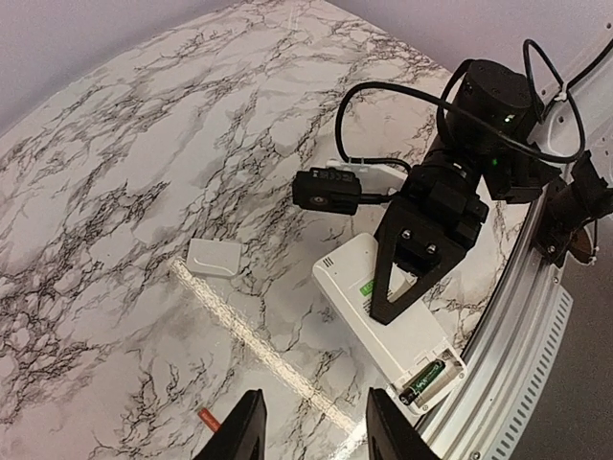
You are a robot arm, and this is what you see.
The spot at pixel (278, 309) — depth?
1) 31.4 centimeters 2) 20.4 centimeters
1)
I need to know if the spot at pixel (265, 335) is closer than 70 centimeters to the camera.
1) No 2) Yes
2)
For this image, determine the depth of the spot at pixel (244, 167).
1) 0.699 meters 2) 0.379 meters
2)
